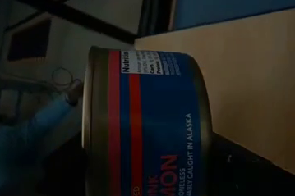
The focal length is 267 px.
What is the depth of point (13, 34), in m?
3.149
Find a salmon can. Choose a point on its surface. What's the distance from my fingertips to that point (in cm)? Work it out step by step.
Where the fingertips would meet: at (153, 142), depth ≈ 11.0 cm
Salmon can: at (148, 141), depth ≈ 8.8 cm
Forward = object depth - fingertip depth = 8.8 - 11.0 = -2.2 cm
Right of the fingertips ≈ -0.4 cm
Down from the fingertips ≈ -0.4 cm
Straight-line distance = √(forward² + right² + down²) = √((-2.2)² + (-0.4)² + (-0.4)²) = 2.3 cm
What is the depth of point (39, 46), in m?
2.607
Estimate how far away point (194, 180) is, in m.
0.090
